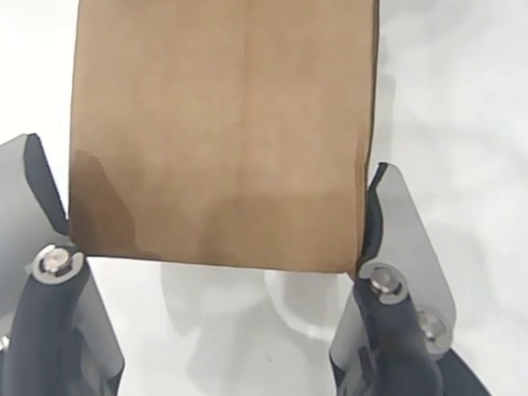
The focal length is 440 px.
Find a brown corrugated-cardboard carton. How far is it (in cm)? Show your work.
Location: (221, 113)
Edges: (75, 63), (373, 75)
Apparent size = √((373 − 75)² + (75 − 63)²) = 298 px
Real size ≈ 8.2 cm
Depth = focal length × real size / apparent size = 440 × 8.2 / 298 = 12.1 cm
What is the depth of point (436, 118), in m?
0.174
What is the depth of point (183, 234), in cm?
10.8
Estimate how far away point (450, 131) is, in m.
0.171
